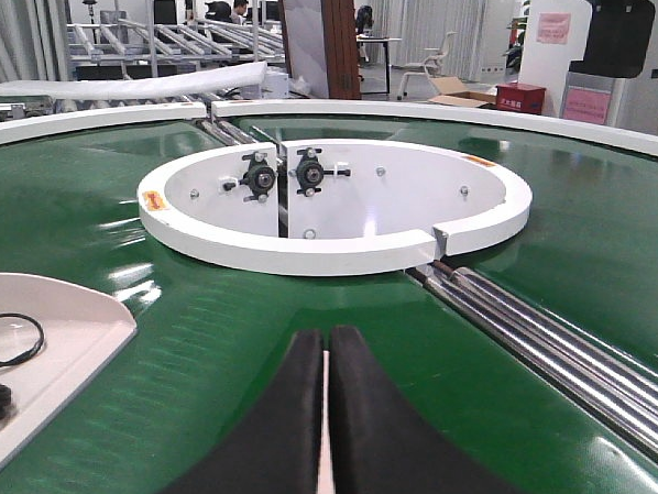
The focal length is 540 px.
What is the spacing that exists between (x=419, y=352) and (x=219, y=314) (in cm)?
21.3

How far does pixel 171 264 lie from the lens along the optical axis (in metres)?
0.688

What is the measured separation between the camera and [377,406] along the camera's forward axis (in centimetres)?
8.4

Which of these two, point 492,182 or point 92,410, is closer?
point 92,410

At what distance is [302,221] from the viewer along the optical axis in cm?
120.8

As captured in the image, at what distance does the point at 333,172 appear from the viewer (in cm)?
117.1

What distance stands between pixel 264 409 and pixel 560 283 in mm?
662

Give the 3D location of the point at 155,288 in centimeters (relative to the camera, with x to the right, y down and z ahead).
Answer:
(-20.1, 4.9, 63.2)

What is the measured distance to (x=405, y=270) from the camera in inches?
27.41

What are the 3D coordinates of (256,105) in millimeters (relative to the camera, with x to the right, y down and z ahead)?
(-215, -425, 1615)

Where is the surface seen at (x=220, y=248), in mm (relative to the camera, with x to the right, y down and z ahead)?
(-133, 1, 667)

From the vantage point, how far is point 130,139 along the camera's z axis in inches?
51.35

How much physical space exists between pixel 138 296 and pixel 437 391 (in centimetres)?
34.4

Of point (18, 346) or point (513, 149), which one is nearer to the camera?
point (18, 346)

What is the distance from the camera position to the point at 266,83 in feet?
6.660

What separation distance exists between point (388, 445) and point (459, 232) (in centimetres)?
66.0

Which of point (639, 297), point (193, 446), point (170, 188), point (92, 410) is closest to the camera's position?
point (193, 446)

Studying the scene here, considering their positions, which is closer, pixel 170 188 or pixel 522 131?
pixel 170 188

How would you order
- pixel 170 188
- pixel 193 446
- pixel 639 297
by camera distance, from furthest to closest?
pixel 170 188 > pixel 639 297 > pixel 193 446

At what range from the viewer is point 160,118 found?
149.7 centimetres

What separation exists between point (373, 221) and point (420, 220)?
0.107m

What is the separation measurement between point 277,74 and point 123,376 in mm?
1785

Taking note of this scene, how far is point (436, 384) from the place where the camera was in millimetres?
488
